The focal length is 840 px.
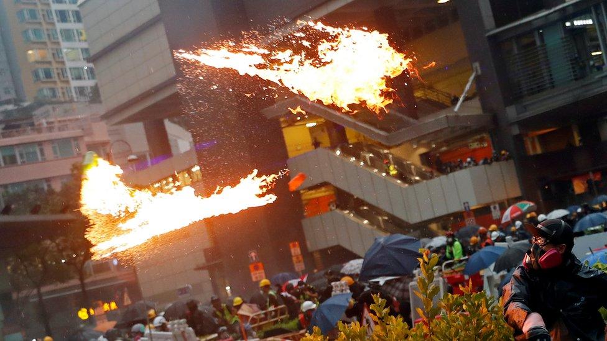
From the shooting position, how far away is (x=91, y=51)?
1545 inches

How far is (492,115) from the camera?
1016 inches

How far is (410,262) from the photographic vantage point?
12898mm

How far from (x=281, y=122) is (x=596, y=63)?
11.5 m

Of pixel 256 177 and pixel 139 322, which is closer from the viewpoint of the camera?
pixel 139 322

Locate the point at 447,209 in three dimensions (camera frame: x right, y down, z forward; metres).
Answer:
(4.45, 1.19, 26.03)

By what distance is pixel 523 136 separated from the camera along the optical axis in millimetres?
25875

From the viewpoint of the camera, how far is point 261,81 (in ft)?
102

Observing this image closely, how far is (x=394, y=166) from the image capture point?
2744cm

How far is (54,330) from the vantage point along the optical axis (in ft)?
132

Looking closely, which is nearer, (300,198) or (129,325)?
(129,325)

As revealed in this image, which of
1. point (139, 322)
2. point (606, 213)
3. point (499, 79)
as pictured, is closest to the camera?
point (606, 213)

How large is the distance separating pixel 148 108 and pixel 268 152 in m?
9.77

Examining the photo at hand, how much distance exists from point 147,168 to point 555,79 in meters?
19.4

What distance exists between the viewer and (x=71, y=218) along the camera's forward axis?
1602 inches

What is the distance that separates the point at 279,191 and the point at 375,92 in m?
6.25

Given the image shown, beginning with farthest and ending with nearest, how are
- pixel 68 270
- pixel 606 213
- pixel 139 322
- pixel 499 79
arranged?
pixel 68 270 > pixel 499 79 > pixel 139 322 > pixel 606 213

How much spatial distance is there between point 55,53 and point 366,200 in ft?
129

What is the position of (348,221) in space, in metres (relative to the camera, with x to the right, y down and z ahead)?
(1.51, 1.71, 28.27)

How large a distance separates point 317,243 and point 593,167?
9699 mm

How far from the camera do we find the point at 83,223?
41.8 meters

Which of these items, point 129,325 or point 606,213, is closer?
point 606,213

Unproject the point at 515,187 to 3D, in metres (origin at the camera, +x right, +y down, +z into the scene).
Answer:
(6.48, 0.53, 25.70)
